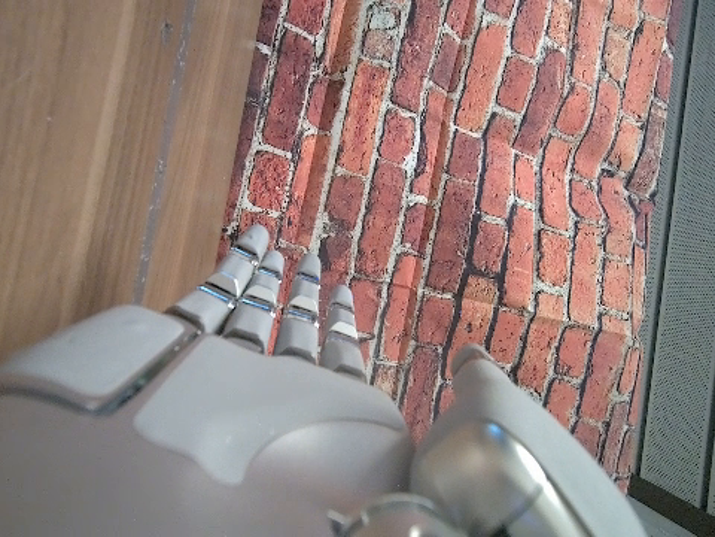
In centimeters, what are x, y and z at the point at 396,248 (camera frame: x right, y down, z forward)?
(6.9, -3.2, 60.1)

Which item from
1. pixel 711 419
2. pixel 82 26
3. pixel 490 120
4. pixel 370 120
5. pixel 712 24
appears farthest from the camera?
pixel 712 24

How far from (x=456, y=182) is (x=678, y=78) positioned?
1.506 meters

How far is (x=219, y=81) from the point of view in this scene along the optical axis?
36.5 cm

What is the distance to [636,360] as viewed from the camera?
663 mm

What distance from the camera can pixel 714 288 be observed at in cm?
120.2

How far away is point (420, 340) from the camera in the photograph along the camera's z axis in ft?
1.986

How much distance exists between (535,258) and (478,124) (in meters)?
0.256

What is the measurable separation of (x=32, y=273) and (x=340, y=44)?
0.582 m

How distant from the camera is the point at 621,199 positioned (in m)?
0.715

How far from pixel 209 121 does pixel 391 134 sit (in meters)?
0.334

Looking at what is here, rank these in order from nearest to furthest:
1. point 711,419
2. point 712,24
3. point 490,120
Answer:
1. point 490,120
2. point 711,419
3. point 712,24

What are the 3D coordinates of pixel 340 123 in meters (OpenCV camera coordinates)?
(-0.031, -0.229, 0.573)

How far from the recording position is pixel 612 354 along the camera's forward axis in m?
0.650

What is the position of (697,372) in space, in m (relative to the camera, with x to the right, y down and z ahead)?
(1.161, 0.330, 1.190)

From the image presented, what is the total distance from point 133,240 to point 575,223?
0.732 metres

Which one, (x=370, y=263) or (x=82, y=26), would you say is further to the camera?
(x=370, y=263)

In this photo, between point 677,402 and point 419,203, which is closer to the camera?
point 419,203

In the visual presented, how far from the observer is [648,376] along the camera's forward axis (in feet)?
4.313

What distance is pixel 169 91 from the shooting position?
242mm

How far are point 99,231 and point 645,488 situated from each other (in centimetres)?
176.2

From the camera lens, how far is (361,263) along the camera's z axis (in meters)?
0.586

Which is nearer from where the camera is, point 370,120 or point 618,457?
point 370,120
